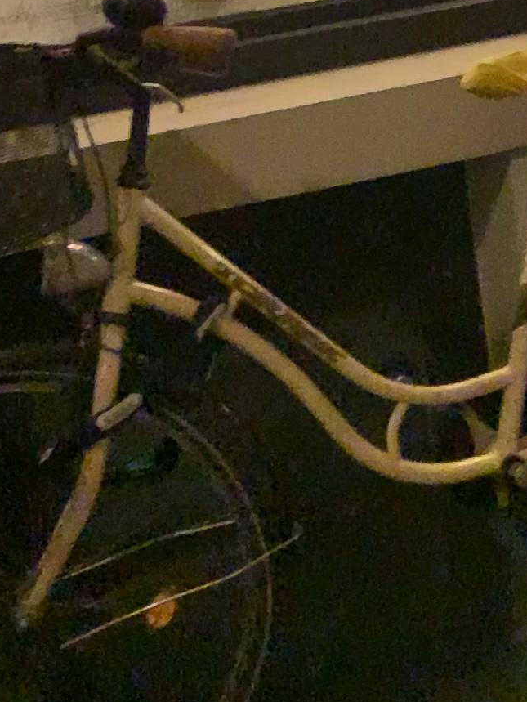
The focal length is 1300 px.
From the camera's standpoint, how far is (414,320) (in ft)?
8.12

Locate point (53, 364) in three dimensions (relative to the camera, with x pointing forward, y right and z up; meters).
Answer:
(1.87, -0.30, -0.02)

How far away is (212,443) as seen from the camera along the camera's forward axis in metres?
1.92

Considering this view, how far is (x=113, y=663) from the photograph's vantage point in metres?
1.94

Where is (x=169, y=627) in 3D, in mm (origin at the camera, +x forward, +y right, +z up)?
(1965, -135, -398)

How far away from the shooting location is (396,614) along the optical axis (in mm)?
2206

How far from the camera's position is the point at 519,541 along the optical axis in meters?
2.27

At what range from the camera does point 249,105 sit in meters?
2.04

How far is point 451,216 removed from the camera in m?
2.34

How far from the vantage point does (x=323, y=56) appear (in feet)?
7.22

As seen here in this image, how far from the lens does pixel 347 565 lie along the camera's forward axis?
7.65 ft
